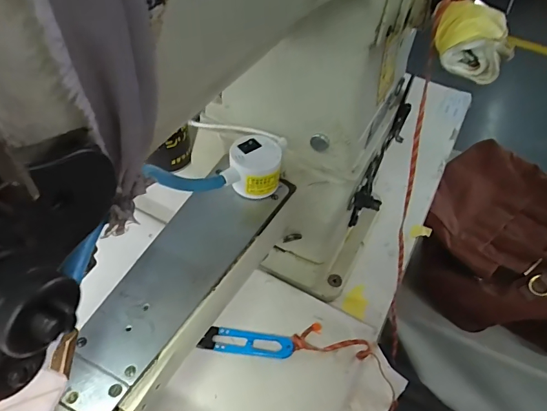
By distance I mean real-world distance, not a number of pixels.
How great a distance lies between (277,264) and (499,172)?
0.52 metres

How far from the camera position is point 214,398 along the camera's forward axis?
329 mm

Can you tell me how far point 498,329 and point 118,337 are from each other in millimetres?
581

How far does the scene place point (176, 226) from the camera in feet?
0.89

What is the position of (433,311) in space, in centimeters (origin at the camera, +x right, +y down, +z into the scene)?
(25.7, 17.1, 62.2)

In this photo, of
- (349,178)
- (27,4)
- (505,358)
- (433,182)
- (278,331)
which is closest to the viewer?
(27,4)

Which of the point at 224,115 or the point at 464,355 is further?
the point at 464,355

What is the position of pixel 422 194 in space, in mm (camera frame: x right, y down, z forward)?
(200, -14, 526)

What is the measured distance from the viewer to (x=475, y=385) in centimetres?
67.8

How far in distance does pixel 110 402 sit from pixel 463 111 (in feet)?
2.00

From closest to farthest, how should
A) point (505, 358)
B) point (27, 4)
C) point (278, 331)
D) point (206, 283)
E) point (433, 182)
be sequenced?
point (27, 4)
point (206, 283)
point (278, 331)
point (433, 182)
point (505, 358)

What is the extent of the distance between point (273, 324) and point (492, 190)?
1.698 ft

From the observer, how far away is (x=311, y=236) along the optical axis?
13.70 inches

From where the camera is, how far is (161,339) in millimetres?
226

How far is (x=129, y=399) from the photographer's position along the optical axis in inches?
8.28

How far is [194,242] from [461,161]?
602 millimetres

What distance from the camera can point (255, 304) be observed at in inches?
15.44

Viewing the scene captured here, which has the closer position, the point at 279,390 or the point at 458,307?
the point at 279,390

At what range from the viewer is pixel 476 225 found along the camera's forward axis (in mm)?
650

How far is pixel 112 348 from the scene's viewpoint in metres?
0.22

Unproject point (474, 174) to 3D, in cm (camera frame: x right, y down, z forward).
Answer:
(35.8, -5.5, 69.5)

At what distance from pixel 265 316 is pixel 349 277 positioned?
0.11 m

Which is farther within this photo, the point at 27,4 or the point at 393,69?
the point at 393,69
